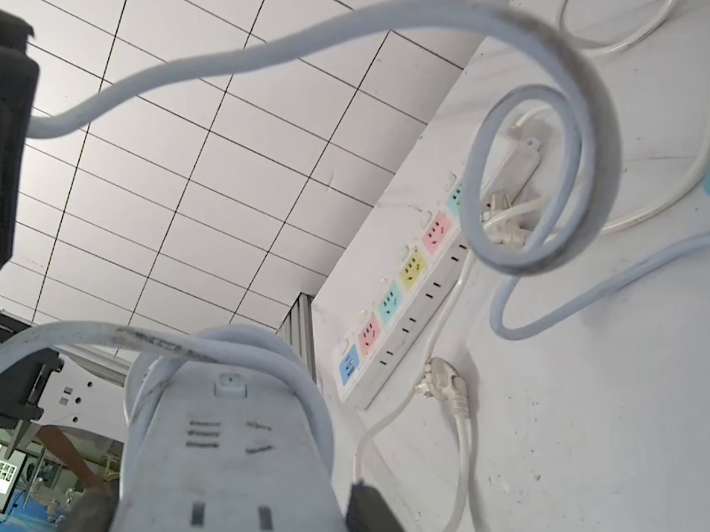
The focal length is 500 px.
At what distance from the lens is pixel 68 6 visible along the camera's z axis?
1.901 feet

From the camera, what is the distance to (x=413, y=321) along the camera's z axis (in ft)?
1.758

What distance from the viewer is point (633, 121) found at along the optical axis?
16.14 inches

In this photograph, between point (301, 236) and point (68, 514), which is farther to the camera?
point (301, 236)

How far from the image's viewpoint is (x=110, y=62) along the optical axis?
24.70 inches

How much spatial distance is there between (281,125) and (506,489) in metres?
0.511

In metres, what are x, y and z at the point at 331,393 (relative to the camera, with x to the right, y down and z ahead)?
(-0.037, 0.151, 0.668)

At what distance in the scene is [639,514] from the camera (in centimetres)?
31.5

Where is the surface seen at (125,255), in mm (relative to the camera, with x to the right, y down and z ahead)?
(-391, -15, 792)

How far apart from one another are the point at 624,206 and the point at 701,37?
0.113 m

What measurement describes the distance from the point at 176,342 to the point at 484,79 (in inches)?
22.28

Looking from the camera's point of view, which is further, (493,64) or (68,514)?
(493,64)

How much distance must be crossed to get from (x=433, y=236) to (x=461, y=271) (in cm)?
4.1

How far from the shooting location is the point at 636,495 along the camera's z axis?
31.9cm

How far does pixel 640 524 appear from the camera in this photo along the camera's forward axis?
1.024 feet

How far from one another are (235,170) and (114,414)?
1.247 ft

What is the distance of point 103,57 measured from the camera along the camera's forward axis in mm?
622

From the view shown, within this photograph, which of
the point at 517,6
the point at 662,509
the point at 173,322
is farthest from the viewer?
the point at 173,322

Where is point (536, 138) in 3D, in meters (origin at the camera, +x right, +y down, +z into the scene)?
(0.156, -0.110, 0.496)

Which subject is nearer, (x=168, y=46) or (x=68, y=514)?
(x=68, y=514)

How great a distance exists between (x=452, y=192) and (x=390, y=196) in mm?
212

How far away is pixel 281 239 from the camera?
0.820 m

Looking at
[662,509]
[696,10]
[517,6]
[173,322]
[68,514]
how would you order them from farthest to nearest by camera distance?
[173,322] → [517,6] → [696,10] → [662,509] → [68,514]
